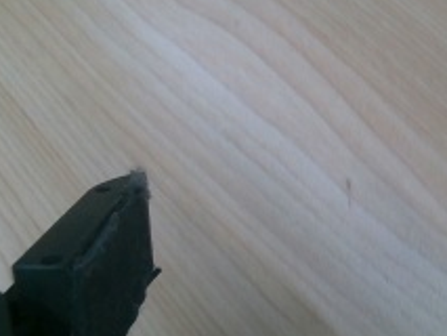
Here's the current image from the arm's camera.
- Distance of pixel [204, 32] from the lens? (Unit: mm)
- approximately 181mm
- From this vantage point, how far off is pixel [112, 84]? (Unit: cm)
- approximately 16.9cm
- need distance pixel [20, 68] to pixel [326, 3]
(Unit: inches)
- approximately 4.8in
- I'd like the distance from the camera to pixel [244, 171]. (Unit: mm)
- approximately 161mm
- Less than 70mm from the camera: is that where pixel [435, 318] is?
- no
